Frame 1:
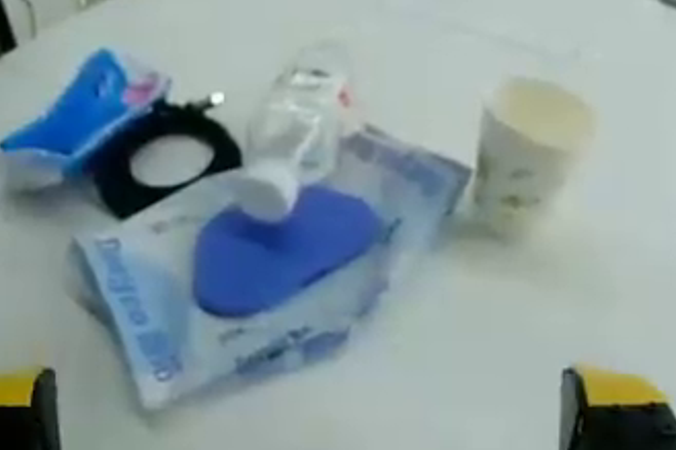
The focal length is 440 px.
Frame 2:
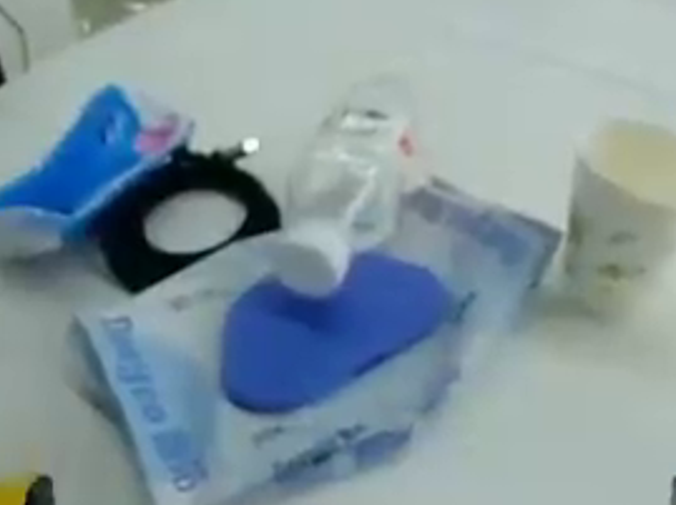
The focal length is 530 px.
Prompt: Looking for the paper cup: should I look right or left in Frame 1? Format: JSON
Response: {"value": "right"}

